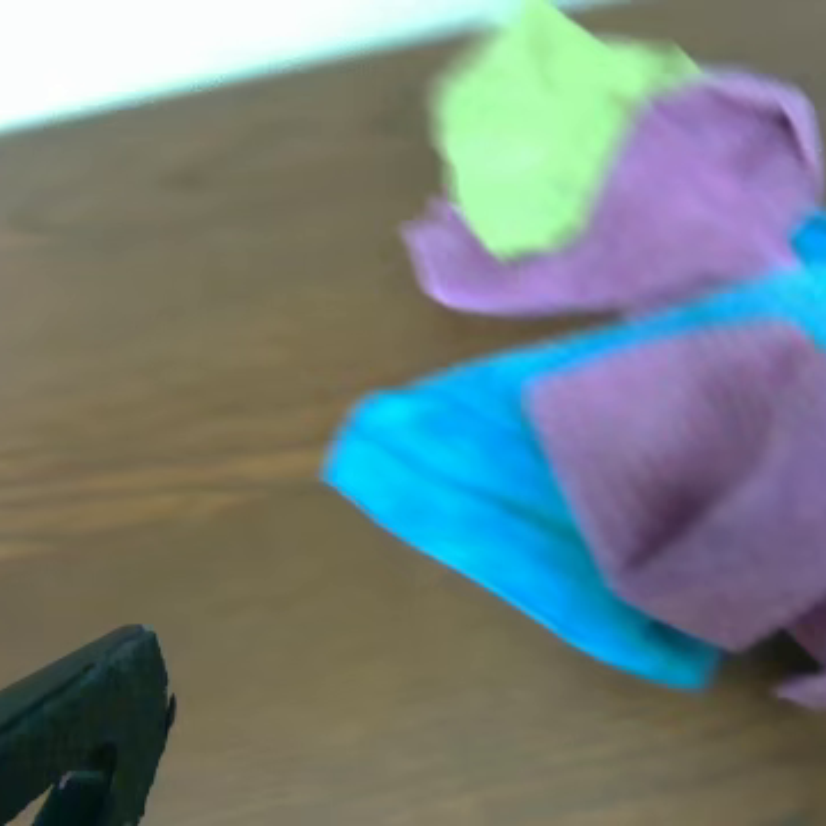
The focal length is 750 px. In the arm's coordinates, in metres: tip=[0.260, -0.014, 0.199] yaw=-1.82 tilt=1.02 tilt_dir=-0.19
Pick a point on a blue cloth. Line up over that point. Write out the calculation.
Blue cloth: at (437, 462)
Where the gripper would land: (574, 824)
Gap right in the image ≈ -0.057 m
Gap up in the image ≈ 0.148 m
Image right, in the arm's axes = (cos(yaw), sin(yaw)) = (cos(-1.82), sin(-1.82)) = (-0.247, -0.969)
Image up, in the arm's axes = (-sin(yaw), cos(yaw)) = (0.969, -0.247)
Move = gap right * image right + gap up * image up = -0.057 * (-0.247, -0.969) + 0.148 * (0.969, -0.247) = (0.157, 0.019) m
Goal = tip + move = (0.260, -0.014) + (0.157, 0.019) = (0.417, 0.005) m
Distance to move = sqrt(0.157^2 + 0.019^2) = 0.158 m
Lined up before moving (within 0.02 m)? 0.158 >= 0.02, so no
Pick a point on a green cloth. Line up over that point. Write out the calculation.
Green cloth: at (549, 88)
Where the gripper would land: (574, 824)
Gap right in the image ≈ 0.002 m
Gap up in the image ≈ 0.361 m
Image right, in the arm's axes = (cos(yaw), sin(yaw)) = (cos(-1.82), sin(-1.82)) = (-0.247, -0.969)
Image up, in the arm's axes = (-sin(yaw), cos(yaw)) = (0.969, -0.247)
Move = gap right * image right + gap up * image up = 0.002 * (-0.247, -0.969) + 0.361 * (0.969, -0.247) = (0.349, -0.091) m
Goal = tip + move = (0.260, -0.014) + (0.349, -0.091) = (0.609, -0.105) m
Distance to move = sqrt(0.349^2 + (-0.091)^2) = 0.361 m
Lined up before moving (within 0.02 m)? 0.361 >= 0.02, so no
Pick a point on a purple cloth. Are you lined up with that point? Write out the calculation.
Purple cloth: at (808, 501)
Where the gripper would land: (574, 824)
Gap right in the image ≈ 0.082 m
Gap up in the image ≈ 0.086 m
Image right, in the arm's axes = (cos(yaw), sin(yaw)) = (cos(-1.82), sin(-1.82)) = (-0.247, -0.969)
Image up, in the arm's axes = (-sin(yaw), cos(yaw)) = (0.969, -0.247)
Move = gap right * image right + gap up * image up = 0.082 * (-0.247, -0.969) + 0.086 * (0.969, -0.247) = (0.063, -0.101) m
Goal = tip + move = (0.260, -0.014) + (0.063, -0.101) = (0.323, -0.115) m
Distance to move = sqrt(0.063^2 + (-0.101)^2) = 0.119 m
Lined up (within 0.02 m)? 0.119 >= 0.02, so no
